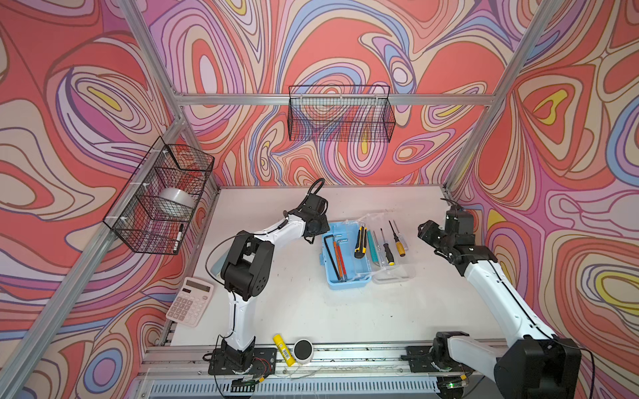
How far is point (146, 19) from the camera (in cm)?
73.7
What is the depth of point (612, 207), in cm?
56.4
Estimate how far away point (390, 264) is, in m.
0.832
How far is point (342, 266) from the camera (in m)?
0.954
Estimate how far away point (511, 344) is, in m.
0.434
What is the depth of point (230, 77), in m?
0.884
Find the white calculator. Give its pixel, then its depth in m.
(191, 296), 0.858 m
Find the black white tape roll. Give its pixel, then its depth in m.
(303, 348), 0.724 m
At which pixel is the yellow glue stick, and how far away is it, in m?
(290, 359), 0.732 m
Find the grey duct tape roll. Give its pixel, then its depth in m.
(177, 195), 0.755 m
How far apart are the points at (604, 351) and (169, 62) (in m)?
1.481
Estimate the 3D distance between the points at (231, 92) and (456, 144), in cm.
98.4
